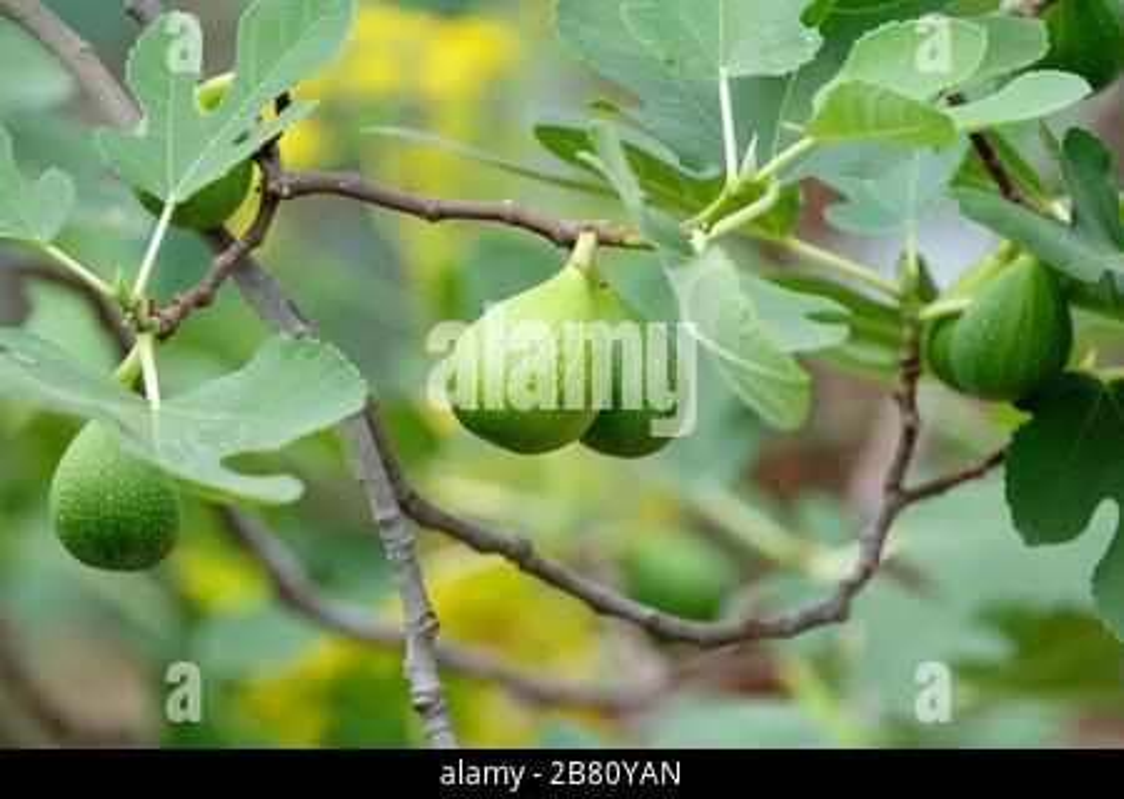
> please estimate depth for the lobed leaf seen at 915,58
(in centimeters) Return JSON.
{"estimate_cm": 67.9}
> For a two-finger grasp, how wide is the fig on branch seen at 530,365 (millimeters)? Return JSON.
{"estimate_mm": 37}
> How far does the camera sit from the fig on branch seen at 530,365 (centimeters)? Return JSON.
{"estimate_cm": 67.0}
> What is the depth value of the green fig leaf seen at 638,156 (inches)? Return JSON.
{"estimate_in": 31.1}
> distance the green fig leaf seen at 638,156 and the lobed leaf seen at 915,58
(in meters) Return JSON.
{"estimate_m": 0.131}
